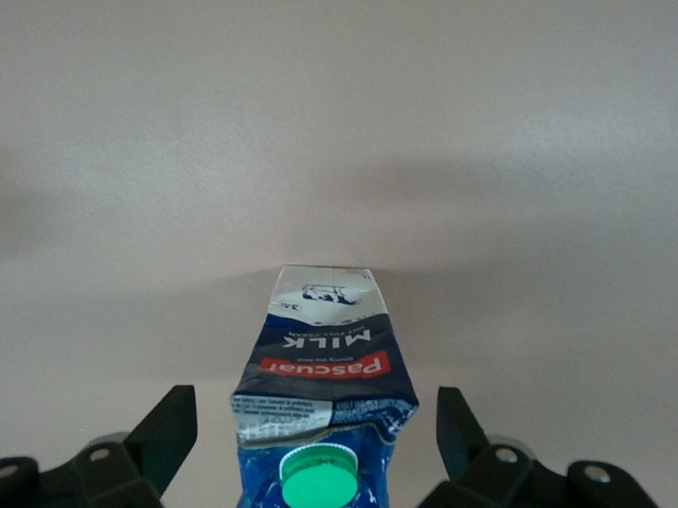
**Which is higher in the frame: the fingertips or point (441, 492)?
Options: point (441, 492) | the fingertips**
the fingertips

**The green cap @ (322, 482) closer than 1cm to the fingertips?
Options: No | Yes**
No

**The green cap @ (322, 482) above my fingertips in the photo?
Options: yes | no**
no

